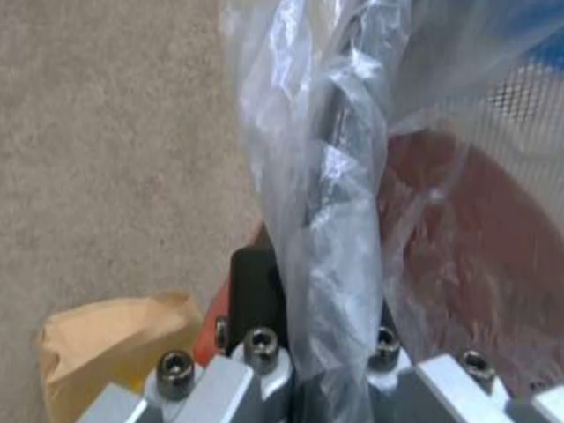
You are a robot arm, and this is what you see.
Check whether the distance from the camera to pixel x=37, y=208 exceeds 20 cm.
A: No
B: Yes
B: Yes
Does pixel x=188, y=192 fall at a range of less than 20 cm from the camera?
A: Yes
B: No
B: No
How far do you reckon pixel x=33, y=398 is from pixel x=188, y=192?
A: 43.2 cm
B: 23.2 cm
B: 23.2 cm
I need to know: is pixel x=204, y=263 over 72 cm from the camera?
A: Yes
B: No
B: No
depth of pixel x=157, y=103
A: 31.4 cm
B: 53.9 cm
B: 53.9 cm
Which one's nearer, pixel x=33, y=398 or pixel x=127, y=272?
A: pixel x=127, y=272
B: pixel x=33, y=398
B: pixel x=33, y=398
